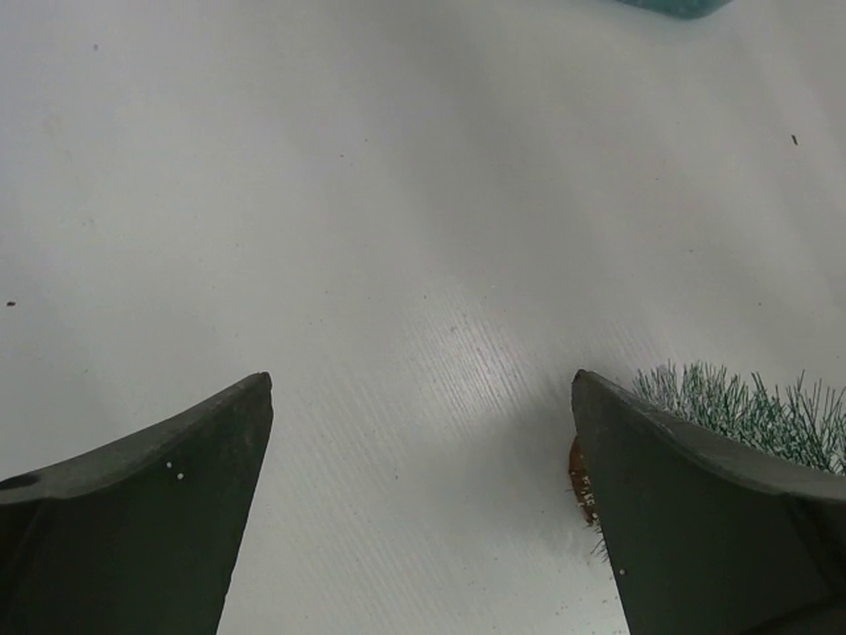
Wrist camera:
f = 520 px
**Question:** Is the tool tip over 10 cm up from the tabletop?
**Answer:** yes

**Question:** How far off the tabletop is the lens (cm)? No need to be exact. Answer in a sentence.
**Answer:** The camera is at 32 cm.

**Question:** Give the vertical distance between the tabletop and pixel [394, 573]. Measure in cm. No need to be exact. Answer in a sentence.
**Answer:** Its height is 0 cm.

